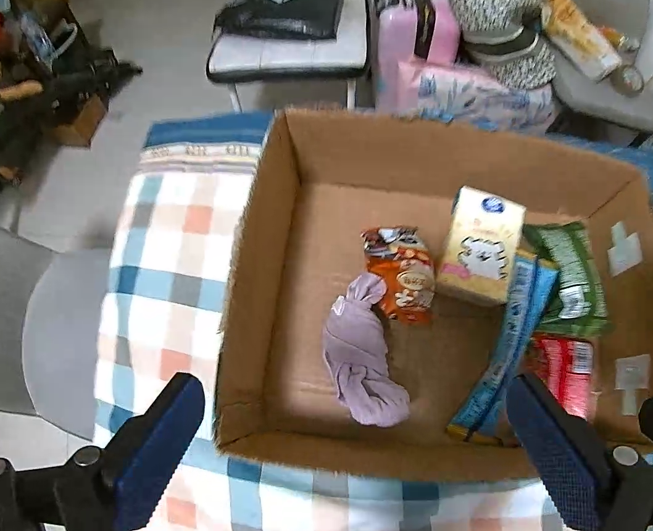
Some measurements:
(1) Quick one: depth of the surface at (231, 386), in inches?
Solution: 8.9 inches.
(2) The open cardboard box at pixel (252, 246) from the surface at (442, 212), distance, in inches? If something is missing from the image, reply "none".
Solution: 7.3 inches.
(3) Depth to the blue packet, please. Report lengths in inches. If something is missing from the image, reply "none".
Solution: 10.6 inches.
(4) How far into the scene is the green packet, counting from the camera, in inches? If something is missing from the image, reply "none".
Solution: 10.6 inches.
(5) From this vantage point, how far off is the red packet at pixel (563, 367), in inches? If something is missing from the image, reply "none".
Solution: 10.2 inches.
